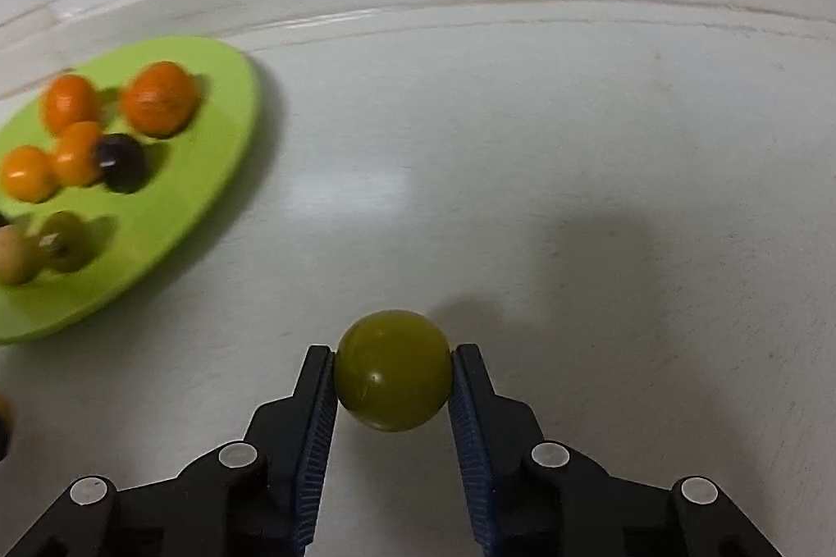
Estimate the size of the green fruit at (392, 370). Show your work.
Physical size ≈ 2.8 cm
Endpoints: (392, 310), (392, 431)
Apparent size = 431 - 310 = 121 px
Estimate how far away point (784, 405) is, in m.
0.125
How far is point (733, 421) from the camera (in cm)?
12.7
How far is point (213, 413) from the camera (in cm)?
15.5
